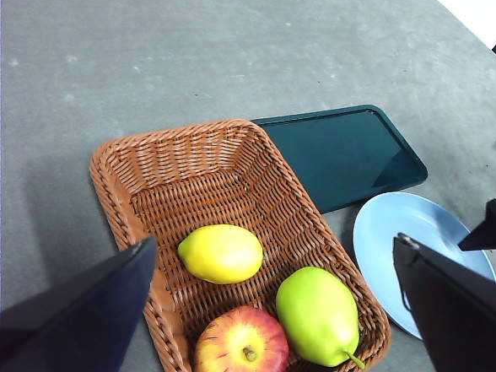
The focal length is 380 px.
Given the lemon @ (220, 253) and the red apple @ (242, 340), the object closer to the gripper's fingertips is the red apple.
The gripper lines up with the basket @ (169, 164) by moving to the left.
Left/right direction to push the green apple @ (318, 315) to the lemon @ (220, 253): left.
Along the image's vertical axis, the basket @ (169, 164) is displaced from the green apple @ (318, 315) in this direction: up.
